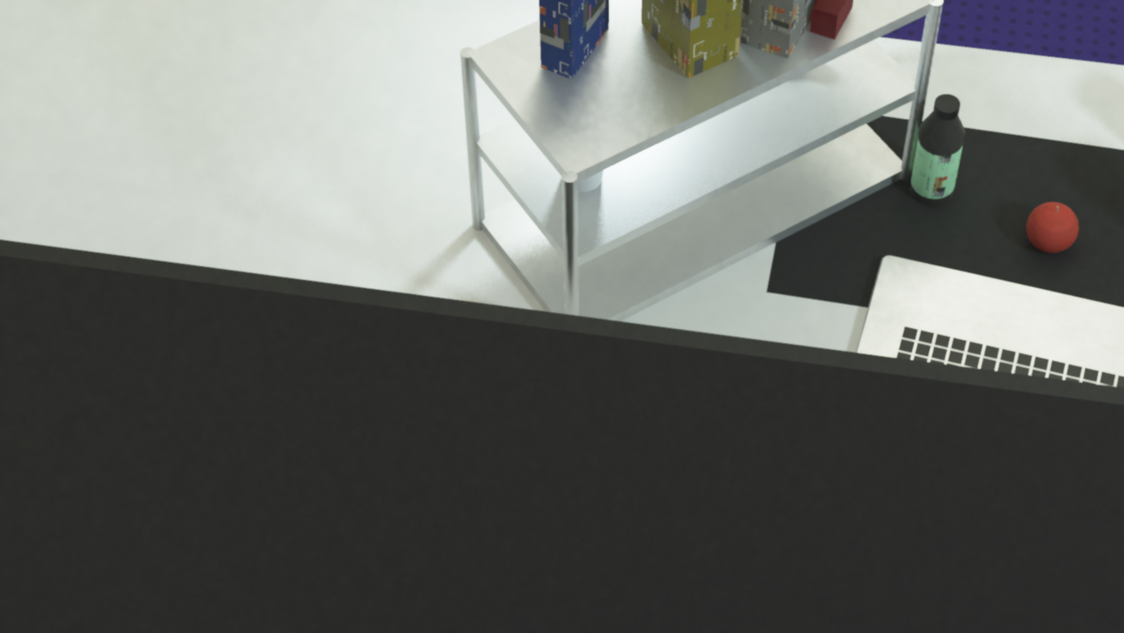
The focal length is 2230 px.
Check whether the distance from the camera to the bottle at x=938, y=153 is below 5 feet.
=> No
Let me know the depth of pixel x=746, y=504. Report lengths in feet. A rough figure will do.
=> 8 feet
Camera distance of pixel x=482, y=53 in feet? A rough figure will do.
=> 8 feet
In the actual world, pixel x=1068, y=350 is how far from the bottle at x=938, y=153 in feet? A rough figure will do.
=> 1 foot
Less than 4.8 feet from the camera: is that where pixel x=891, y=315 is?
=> No
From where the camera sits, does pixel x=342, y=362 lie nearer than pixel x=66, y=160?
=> Yes
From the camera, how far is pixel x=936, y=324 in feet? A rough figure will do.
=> 8 feet
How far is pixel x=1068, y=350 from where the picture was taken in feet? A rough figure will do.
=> 8 feet
